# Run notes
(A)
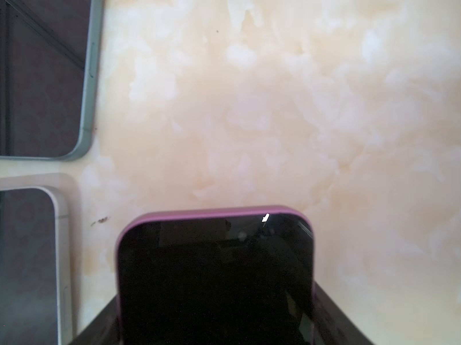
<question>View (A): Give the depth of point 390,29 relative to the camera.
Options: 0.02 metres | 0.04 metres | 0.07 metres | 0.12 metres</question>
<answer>0.12 metres</answer>
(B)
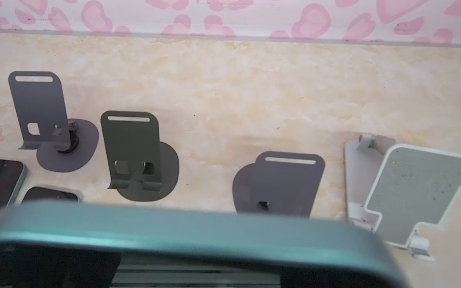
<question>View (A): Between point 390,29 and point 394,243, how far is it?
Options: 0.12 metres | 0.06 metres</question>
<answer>0.12 metres</answer>
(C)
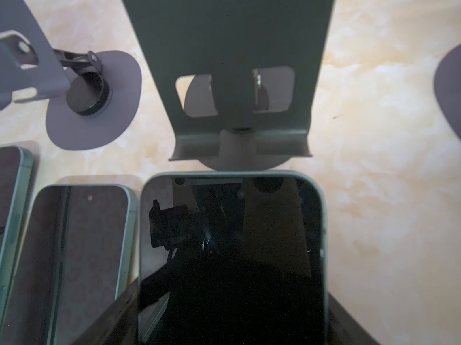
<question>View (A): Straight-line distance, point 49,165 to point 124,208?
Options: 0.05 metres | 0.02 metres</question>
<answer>0.05 metres</answer>
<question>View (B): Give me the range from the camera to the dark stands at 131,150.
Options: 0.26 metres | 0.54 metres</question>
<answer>0.26 metres</answer>
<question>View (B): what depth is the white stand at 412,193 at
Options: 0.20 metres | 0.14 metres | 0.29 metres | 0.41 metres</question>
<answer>0.29 metres</answer>
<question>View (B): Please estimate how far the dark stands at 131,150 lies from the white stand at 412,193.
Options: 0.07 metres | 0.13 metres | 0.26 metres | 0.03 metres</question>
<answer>0.26 metres</answer>
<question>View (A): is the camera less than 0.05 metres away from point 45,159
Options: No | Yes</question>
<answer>No</answer>
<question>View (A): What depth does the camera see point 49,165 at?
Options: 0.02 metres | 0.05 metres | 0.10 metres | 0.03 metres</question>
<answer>0.10 metres</answer>
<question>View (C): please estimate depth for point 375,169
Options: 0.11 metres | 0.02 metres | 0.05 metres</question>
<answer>0.11 metres</answer>
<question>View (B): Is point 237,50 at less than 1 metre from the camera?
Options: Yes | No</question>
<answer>Yes</answer>
